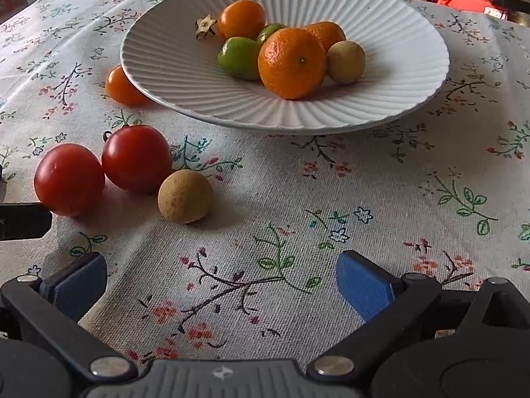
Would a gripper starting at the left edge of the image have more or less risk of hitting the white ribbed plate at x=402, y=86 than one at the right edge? less
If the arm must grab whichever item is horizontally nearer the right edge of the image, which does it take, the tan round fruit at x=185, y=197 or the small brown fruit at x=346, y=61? the small brown fruit
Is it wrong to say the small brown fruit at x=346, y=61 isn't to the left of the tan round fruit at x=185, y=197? no
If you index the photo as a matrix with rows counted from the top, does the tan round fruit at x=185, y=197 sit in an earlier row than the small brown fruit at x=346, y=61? no
